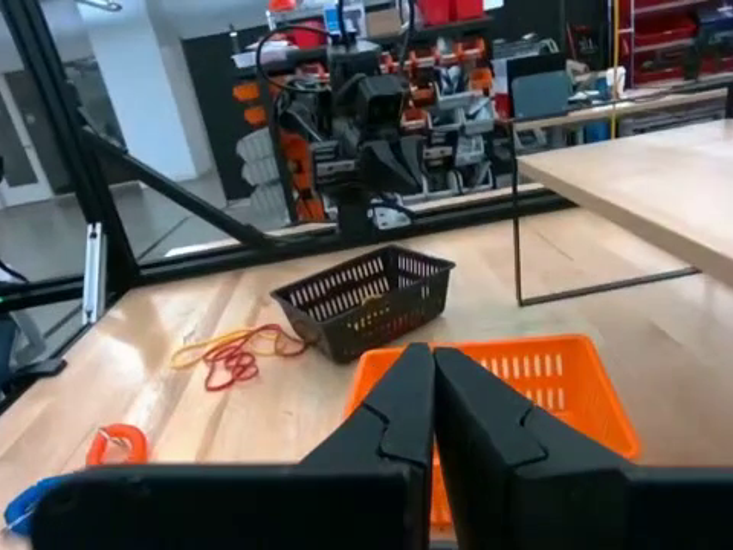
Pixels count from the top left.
**Question:** So how far away from us is the surface at column 457, row 51 in this picture in centimeters? Leave out the unit.
**Answer:** 218.4

**Question:** how far between the surface at column 603, row 260 and the surface at column 322, row 104
Report lengths in centimeters. Leave out the unit.
**Answer:** 40.2

**Question:** does the camera sit more than 100 cm from the surface at column 322, row 104
(yes/no)
**Answer:** No.

**Question:** What's the as-the-crow-flies distance from the surface at column 402, row 387 to the surface at column 258, row 173 in centimeters? Leave out the unit.
**Answer:** 293.0

**Question:** Estimate the distance between the camera and the surface at column 603, row 260. Report lengths in centimeters. Leave out the unit.
**Answer:** 55.5

**Question:** Estimate the camera's range to the surface at column 668, row 284. Report lengths in centimeters. Leave out the unit.
**Answer:** 46.5

**Question:** What's the camera's distance to the surface at column 258, row 173 in centimeters? Leave out the unit.
**Answer:** 287.6

**Question:** Quick one: depth of the surface at column 402, row 387 in centimeters? Leave out the unit.
**Answer:** 7.9

